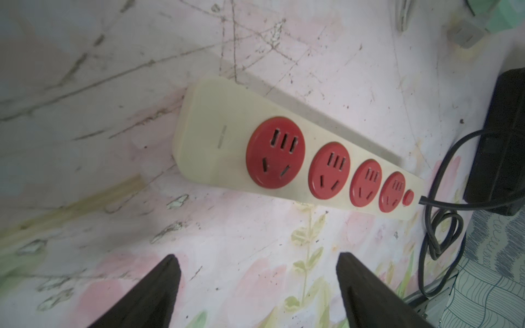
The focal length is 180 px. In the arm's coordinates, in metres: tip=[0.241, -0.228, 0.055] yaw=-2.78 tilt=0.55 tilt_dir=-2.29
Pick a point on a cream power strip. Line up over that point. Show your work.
Cream power strip: at (245, 146)
Spot straight below the gripper: (231, 223)
Offset right in the picture ≈ -0.002 m
Offset up in the picture ≈ 0.056 m
Picture right, in the arm's axes = (cos(yaw), sin(yaw)) = (cos(-2.78), sin(-2.78)) = (-0.935, -0.354)
Picture up, in the arm's axes = (-sin(yaw), cos(yaw)) = (0.354, -0.935)
Move = offset right × picture right + offset up × picture up = -0.002 × (-0.935, -0.354) + 0.056 × (0.354, -0.935) = (0.022, -0.052) m
Goal = tip + move = (0.241, -0.228) + (0.022, -0.052) = (0.263, -0.280) m
Length of the move = √(0.022² + (-0.052)²) = 0.056 m
Already lined up (within 0.02 m)? 0.056 ≥ 0.02, so no
